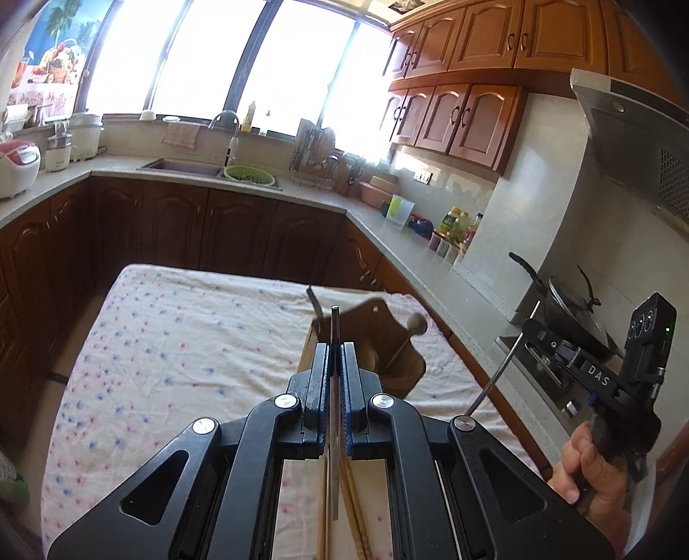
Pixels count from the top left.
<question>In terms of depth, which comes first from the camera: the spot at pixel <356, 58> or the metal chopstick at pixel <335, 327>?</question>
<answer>The metal chopstick at pixel <335, 327>.</answer>
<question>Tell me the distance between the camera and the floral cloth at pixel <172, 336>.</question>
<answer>38 cm.</answer>
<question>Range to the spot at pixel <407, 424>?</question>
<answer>7 cm.</answer>
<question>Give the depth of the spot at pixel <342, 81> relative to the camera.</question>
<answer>161 cm.</answer>
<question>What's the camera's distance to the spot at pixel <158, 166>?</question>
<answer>125 cm.</answer>
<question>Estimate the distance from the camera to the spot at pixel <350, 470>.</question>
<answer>29 cm.</answer>
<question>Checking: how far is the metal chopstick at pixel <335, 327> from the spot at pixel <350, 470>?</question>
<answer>27 cm.</answer>
